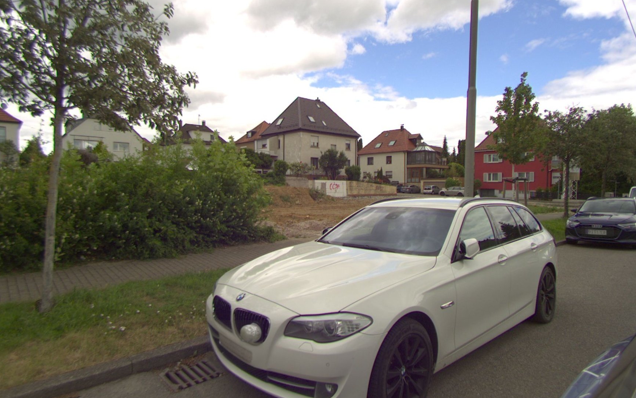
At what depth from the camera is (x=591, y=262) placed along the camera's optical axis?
8.22 metres

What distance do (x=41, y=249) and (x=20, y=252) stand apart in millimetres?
298

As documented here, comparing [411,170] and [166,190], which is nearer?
[166,190]

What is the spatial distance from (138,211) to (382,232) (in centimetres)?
490

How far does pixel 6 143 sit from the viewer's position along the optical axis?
144 feet

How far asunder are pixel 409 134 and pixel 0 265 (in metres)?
72.0

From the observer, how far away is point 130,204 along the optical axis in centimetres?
690

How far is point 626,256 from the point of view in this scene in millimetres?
9074

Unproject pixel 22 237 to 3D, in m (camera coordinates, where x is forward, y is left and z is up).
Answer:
(5.55, 4.65, -0.58)

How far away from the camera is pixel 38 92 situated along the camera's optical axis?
12.6 ft

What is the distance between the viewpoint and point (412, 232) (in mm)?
4748

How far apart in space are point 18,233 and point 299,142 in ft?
138

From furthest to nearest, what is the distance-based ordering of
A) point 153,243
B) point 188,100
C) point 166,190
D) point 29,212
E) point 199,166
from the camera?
1. point 199,166
2. point 166,190
3. point 153,243
4. point 29,212
5. point 188,100

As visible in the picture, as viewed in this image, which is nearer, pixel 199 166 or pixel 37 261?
pixel 37 261

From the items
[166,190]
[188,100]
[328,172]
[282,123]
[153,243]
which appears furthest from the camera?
[282,123]

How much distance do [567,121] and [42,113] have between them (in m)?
20.4

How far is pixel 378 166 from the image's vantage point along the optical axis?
243 ft

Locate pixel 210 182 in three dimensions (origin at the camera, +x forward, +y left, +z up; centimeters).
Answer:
(809, 241, 37)

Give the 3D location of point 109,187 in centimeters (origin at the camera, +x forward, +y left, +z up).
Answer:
(673, 395, 22)

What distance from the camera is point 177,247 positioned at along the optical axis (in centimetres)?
747

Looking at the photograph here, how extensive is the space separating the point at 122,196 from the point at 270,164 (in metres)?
42.3

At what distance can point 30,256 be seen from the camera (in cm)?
580

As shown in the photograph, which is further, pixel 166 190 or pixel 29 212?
pixel 166 190
